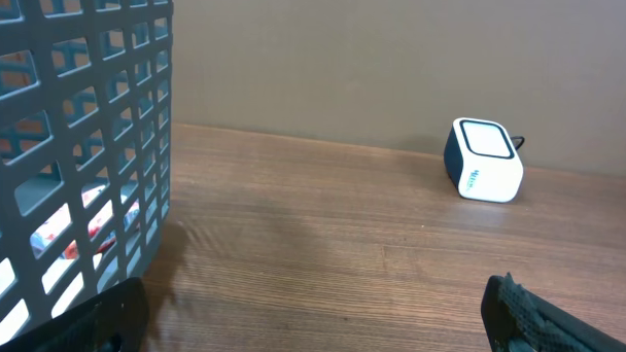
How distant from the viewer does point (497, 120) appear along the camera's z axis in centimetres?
60.2

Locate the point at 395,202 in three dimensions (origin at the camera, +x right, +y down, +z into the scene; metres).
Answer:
(0.117, 0.037, 0.469)

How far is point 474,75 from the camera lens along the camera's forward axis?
56.7 centimetres

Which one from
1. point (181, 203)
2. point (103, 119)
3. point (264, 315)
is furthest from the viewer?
point (181, 203)

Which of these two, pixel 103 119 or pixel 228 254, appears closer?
pixel 103 119

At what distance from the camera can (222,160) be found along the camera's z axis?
522mm

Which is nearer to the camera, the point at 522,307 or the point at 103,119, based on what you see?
the point at 522,307

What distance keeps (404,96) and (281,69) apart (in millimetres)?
223

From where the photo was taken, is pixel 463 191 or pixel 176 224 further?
pixel 463 191

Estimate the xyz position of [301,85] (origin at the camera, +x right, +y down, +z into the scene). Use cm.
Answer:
(-2.1, -16.2, 60.0)

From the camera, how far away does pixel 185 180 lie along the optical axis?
0.458 metres

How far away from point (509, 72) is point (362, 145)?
0.278 m

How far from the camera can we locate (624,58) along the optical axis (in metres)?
0.533

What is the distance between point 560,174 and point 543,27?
272 millimetres

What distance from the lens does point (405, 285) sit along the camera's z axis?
1.100 feet

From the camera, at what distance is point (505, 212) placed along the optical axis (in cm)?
47.7

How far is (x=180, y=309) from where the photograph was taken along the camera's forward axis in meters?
0.285

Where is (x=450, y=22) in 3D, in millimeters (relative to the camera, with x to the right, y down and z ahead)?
(220, -246, 528)

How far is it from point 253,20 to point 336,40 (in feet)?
0.460

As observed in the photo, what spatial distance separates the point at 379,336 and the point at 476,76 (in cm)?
47.5

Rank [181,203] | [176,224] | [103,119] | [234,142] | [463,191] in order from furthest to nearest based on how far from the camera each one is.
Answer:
[234,142], [463,191], [181,203], [176,224], [103,119]

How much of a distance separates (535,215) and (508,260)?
143 millimetres

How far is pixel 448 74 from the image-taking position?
0.569 meters
